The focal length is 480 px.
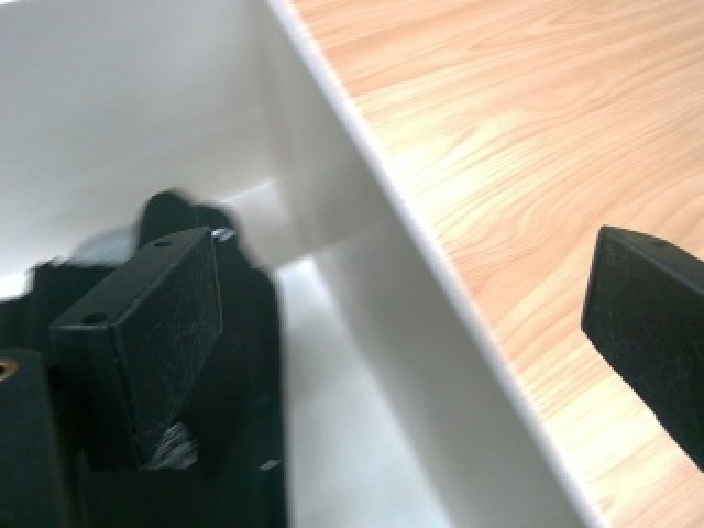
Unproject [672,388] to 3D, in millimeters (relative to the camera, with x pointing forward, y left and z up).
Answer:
(77, -53, -21)

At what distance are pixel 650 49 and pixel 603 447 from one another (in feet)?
1.070

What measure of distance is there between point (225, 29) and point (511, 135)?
21.5 centimetres

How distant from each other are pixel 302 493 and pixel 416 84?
27.1cm

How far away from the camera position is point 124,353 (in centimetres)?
6.9

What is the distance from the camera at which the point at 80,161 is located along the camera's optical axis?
0.214m

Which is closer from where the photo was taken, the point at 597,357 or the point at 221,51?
the point at 221,51

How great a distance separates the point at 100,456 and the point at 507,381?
8.9 centimetres

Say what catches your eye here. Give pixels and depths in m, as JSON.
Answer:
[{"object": "bin wall", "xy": [423, 251], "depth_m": 0.131}]

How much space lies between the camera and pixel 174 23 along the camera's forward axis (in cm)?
17.6

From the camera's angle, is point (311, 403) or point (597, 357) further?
point (597, 357)

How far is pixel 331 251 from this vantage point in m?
0.232

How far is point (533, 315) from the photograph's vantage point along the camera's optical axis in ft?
0.917

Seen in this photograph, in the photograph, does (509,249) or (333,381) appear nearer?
(333,381)

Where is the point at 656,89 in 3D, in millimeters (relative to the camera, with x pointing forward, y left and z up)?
(366, -242, 139)

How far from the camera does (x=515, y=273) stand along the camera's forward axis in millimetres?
289

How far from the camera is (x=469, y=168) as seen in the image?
315mm

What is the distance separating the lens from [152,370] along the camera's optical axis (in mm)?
77
